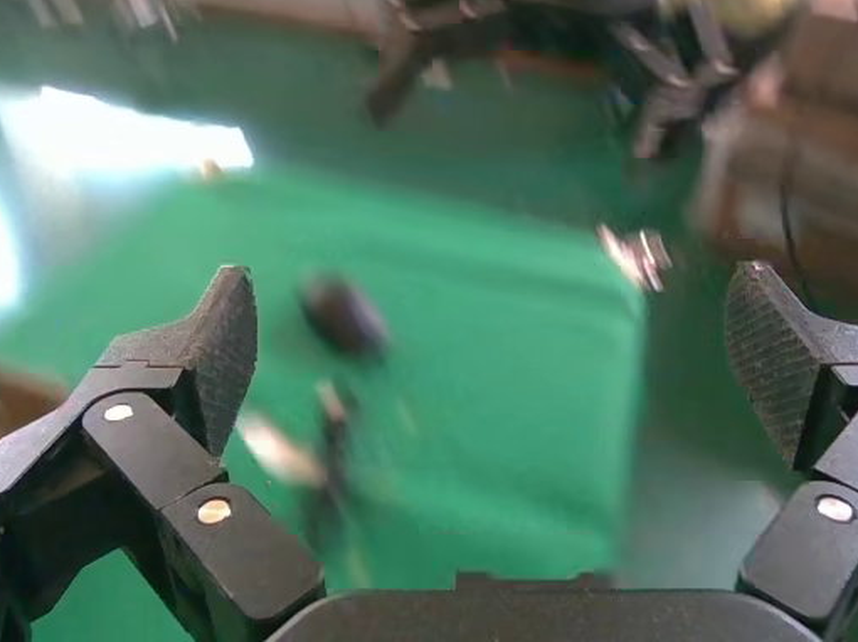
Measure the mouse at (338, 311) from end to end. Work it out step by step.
Physical size ~ 7.3 cm
Opposite edges: (309, 282), (382, 356)
Size in the image = sqrt((382 - 309)**2 + (356 - 282)**2) = 104 px
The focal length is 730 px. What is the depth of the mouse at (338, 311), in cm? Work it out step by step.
Distance = focal length * physical size / size in the image = 730 * 7.3 / 104 = 51.2 cm
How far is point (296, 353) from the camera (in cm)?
48.8
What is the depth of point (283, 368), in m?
0.479
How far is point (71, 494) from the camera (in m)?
0.097
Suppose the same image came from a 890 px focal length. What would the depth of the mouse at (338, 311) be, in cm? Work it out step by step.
Distance = focal length * physical size / size in the image = 890 * 7.3 / 104 = 62.5 cm
